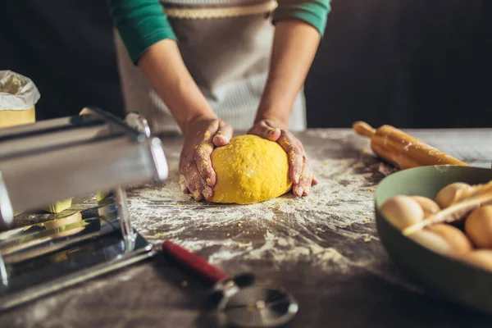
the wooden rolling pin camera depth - 1.101 meters
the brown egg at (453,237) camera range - 0.744 meters
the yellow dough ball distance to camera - 0.990 meters
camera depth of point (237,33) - 1.340 meters
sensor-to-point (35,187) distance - 0.720 meters
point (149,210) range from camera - 0.992 meters
